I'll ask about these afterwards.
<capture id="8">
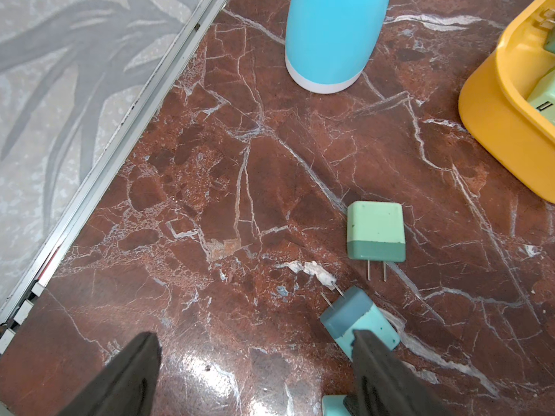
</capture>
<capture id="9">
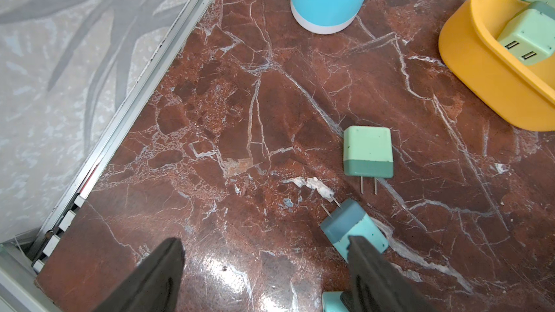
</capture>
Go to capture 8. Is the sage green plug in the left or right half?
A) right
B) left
A) right
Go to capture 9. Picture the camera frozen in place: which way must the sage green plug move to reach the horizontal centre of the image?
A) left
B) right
A) left
